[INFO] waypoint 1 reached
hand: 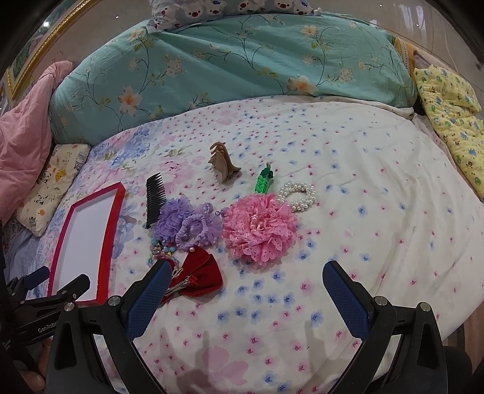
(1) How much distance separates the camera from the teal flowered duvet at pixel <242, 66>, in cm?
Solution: 43.1 cm
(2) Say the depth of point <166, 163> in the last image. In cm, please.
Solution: 42.6 cm
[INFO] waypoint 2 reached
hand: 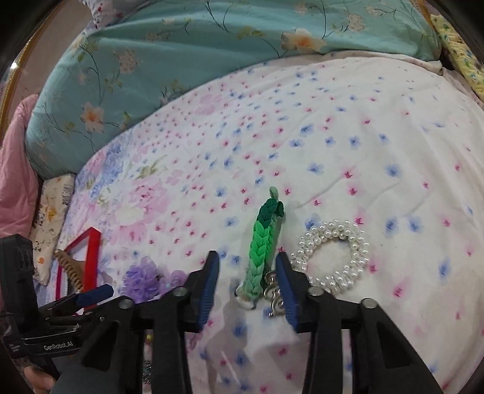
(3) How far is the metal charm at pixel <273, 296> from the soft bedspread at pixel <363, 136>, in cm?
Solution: 18.0 cm
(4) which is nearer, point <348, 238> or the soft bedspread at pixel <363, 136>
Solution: point <348, 238>
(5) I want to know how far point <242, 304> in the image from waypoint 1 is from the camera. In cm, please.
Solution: 18.7 cm
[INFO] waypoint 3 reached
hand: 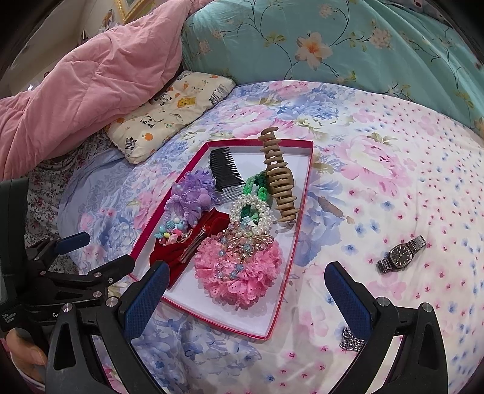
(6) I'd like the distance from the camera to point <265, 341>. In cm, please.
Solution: 15.0 cm
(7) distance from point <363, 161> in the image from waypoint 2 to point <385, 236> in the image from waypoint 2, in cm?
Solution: 7.6 cm
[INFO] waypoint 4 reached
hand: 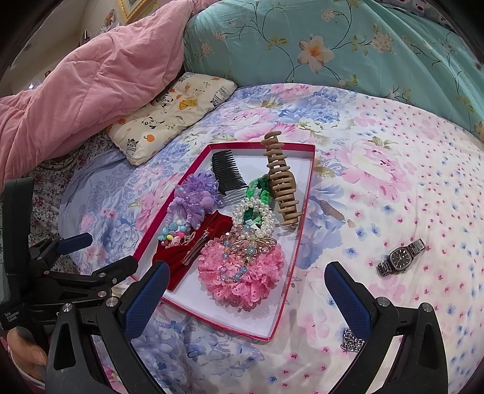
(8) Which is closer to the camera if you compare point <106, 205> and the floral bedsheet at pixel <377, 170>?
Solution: the floral bedsheet at pixel <377, 170>
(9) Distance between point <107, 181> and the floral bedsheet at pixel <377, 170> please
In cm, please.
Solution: 66.6 cm
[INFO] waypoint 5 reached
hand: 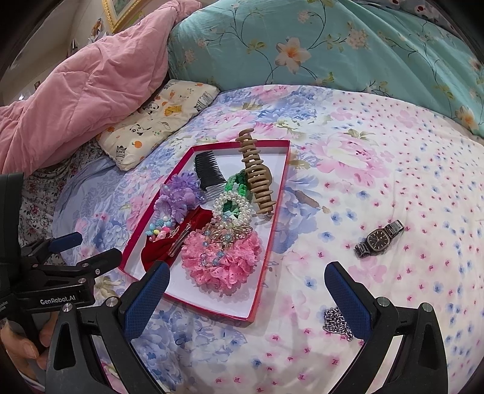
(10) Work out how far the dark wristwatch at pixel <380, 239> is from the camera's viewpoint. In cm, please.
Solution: 18.5 cm
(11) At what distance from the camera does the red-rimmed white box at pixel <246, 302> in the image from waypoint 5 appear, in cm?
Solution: 18.4 cm
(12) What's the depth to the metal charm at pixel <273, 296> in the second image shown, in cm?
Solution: 12.7 cm
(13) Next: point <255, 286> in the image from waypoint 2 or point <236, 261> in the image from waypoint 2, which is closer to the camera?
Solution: point <255, 286> in the image from waypoint 2
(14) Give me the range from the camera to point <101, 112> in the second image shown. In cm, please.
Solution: 33.5 cm
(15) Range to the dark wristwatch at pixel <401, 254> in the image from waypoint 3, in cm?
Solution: 15.9 cm
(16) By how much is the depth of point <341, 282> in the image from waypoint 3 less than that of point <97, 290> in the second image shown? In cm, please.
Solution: 7.8 cm
